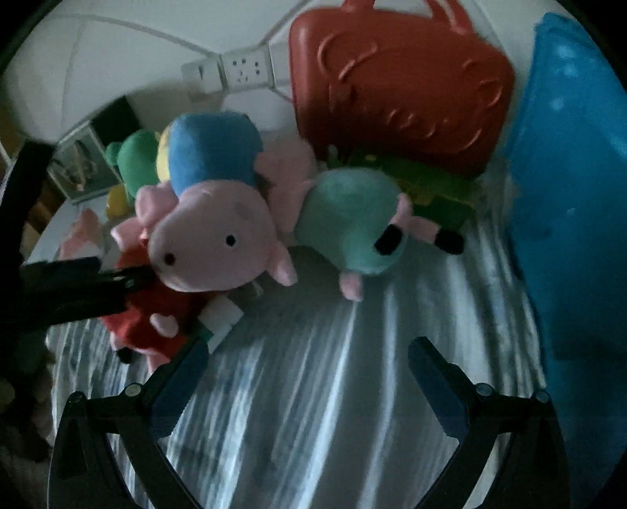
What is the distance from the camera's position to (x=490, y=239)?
237mm

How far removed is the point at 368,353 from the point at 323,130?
25.5 centimetres

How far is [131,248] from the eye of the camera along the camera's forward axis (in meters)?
0.174

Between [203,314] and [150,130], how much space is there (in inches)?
10.79

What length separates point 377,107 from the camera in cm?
22.5

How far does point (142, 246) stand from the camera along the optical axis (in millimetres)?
176

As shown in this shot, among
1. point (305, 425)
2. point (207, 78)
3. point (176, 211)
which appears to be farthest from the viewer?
point (207, 78)

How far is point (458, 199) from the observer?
222mm

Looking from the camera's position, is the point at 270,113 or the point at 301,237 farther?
the point at 270,113

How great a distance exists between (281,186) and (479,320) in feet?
0.758

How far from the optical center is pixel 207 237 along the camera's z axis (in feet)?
0.493

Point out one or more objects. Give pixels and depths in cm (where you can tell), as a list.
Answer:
- teal plush (353, 219): 18.0 cm
- closed red case (400, 90): 20.1 cm
- blue mat (572, 188)
- green box (435, 188): 23.0 cm

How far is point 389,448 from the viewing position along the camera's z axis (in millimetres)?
156

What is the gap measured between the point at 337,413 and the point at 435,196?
0.234 metres

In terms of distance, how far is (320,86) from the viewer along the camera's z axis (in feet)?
0.701

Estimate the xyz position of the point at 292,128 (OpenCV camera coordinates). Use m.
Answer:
(-0.033, -0.261, 0.401)

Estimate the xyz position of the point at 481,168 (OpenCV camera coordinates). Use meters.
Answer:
(0.250, -0.145, 0.267)

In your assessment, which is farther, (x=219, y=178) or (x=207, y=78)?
(x=207, y=78)
